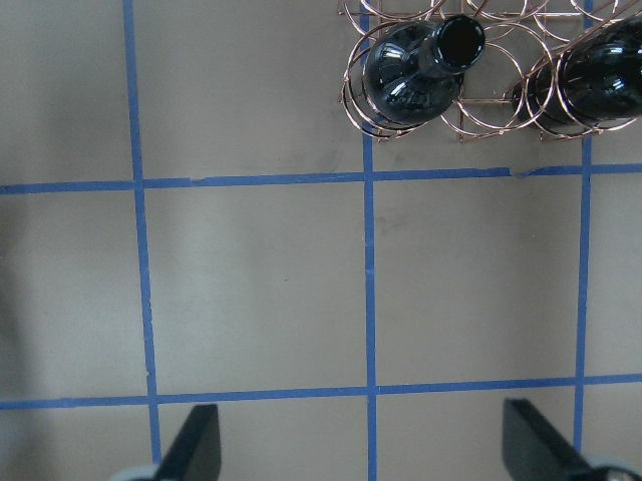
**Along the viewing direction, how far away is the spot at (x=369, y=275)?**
Close to 51.2 cm.

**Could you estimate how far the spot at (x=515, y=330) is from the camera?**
Maybe 52.3 cm.

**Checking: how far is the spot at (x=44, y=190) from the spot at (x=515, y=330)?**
About 53.4 cm, straight-line.

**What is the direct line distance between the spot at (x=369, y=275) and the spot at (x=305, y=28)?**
Just about 26.8 cm.

